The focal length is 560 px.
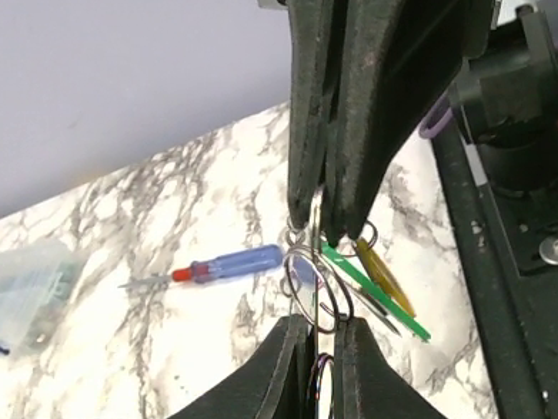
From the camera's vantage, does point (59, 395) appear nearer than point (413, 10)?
No

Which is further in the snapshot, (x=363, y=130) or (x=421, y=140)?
(x=421, y=140)

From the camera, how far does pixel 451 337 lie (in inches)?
16.03

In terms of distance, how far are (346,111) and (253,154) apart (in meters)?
0.571

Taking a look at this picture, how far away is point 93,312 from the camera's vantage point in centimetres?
64.0

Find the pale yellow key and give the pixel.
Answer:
(384, 277)

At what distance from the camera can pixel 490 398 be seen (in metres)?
0.361

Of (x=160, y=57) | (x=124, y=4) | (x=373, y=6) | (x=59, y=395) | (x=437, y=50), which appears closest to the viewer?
(x=373, y=6)

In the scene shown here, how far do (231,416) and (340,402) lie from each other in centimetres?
1.8

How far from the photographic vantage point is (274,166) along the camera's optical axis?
0.660 metres

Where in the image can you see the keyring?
(321,389)

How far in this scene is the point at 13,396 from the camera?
2.005ft

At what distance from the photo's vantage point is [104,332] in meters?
0.607

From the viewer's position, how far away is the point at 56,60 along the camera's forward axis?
75.2 cm

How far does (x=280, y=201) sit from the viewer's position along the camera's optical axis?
61.2 cm

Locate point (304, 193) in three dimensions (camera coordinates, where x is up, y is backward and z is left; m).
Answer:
(0.004, -0.134, -0.006)

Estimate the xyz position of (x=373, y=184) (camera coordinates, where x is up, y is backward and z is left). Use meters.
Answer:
(0.006, -0.139, -0.024)

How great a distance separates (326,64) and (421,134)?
45.5 centimetres

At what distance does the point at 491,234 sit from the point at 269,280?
0.213 m
